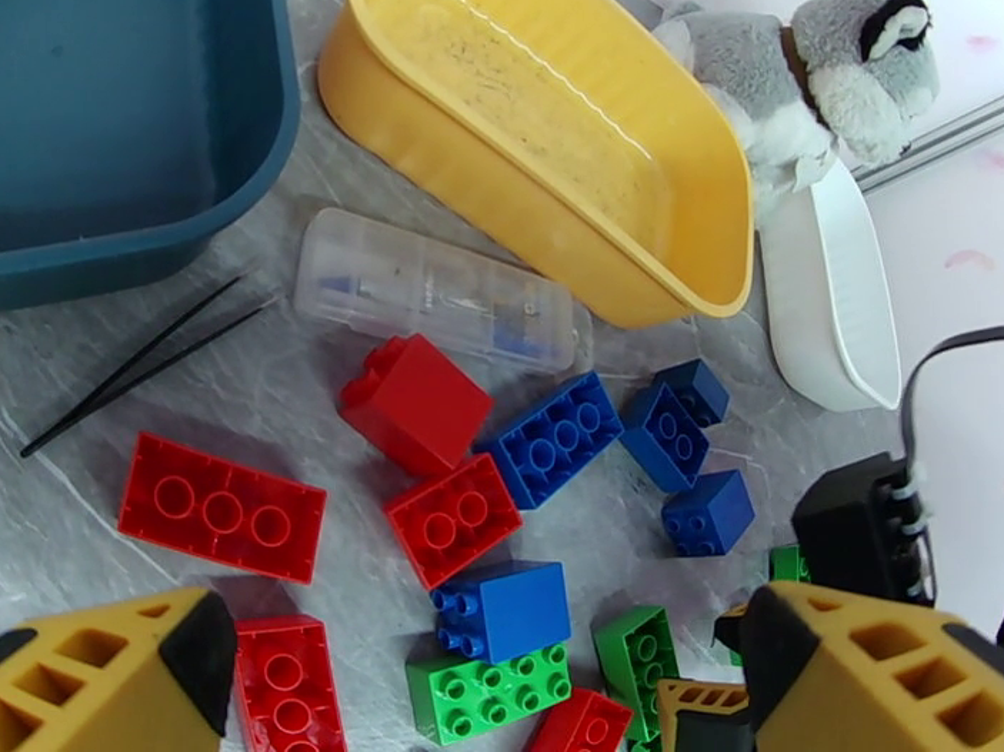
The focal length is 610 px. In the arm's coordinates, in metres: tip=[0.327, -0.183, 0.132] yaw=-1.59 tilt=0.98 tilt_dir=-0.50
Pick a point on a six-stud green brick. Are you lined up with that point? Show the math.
Six-stud green brick: at (463, 699)
Spot straight below the gripper: (310, 580)
Gap right in the image ≈ 0.059 m
Gap up in the image ≈ -0.047 m
Image right, in the arm's axes = (cos(yaw), sin(yaw)) = (cos(-1.59), sin(-1.59)) = (-0.019, -1.000)
Image up, in the arm's axes = (-sin(yaw), cos(yaw)) = (1.000, -0.019)
Move = gap right × image right + gap up × image up = 0.059 × (-0.019, -1.000) + (-0.047) × (1.000, -0.019) = (-0.048, -0.058) m
New position = tip + move = (0.327, -0.183) + (-0.048, -0.058) = (0.279, -0.241) m
Length of the move = √((-0.048)² + (-0.058)²) = 0.075 m
Lined up (within 0.02 m)? 0.075 ≥ 0.02, so no
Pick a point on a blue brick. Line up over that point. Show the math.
Blue brick: at (502, 611)
Spot straight below the gripper: (310, 580)
Gap right in the image ≈ 0.068 m
Gap up in the image ≈ -0.011 m
Image right, in the arm's axes = (cos(yaw), sin(yaw)) = (cos(-1.59), sin(-1.59)) = (-0.019, -1.000)
Image up, in the arm's axes = (-sin(yaw), cos(yaw)) = (1.000, -0.019)
Move = gap right × image right + gap up × image up = 0.068 × (-0.019, -1.000) + (-0.011) × (1.000, -0.019) = (-0.012, -0.068) m
New position = tip + move = (0.327, -0.183) + (-0.012, -0.068) = (0.315, -0.251) m
Length of the move = √((-0.012)² + (-0.068)²) = 0.069 m
Lined up before the move (within 0.02 m)? 0.069 ≥ 0.02, so no
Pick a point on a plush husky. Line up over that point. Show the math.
Plush husky: at (847, 72)
Spot straight below the gripper: (310, 580)
Gap right in the image ≈ 0.233 m
Gap up in the image ≈ 0.256 m
Image right, in the arm's axes = (cos(yaw), sin(yaw)) = (cos(-1.59), sin(-1.59)) = (-0.019, -1.000)
Image up, in the arm's axes = (-sin(yaw), cos(yaw)) = (1.000, -0.019)
Move = gap right × image right + gap up × image up = 0.233 × (-0.019, -1.000) + 0.256 × (1.000, -0.019) = (0.252, -0.238) m
New position = tip + move = (0.327, -0.183) + (0.252, -0.238) = (0.579, -0.421) m
Length of the move = √(0.252² + (-0.238)²) = 0.347 m
Lined up before the move (within 0.02 m)? 0.347 ≥ 0.02, so no
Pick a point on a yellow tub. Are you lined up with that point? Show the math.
Yellow tub: at (479, 63)
Spot straight below the gripper: (310, 580)
Gap right in the image ≈ 0.071 m
Gap up in the image ≈ 0.259 m
Image right, in the arm's axes = (cos(yaw), sin(yaw)) = (cos(-1.59), sin(-1.59)) = (-0.019, -1.000)
Image up, in the arm's axes = (-sin(yaw), cos(yaw)) = (1.000, -0.019)
Move = gap right × image right + gap up × image up = 0.071 × (-0.019, -1.000) + 0.259 × (1.000, -0.019) = (0.258, -0.076) m
New position = tip + move = (0.327, -0.183) + (0.258, -0.076) = (0.585, -0.259) m
Length of the move = √(0.258² + (-0.076)²) = 0.269 m
Lined up (within 0.02 m)? 0.269 ≥ 0.02, so no
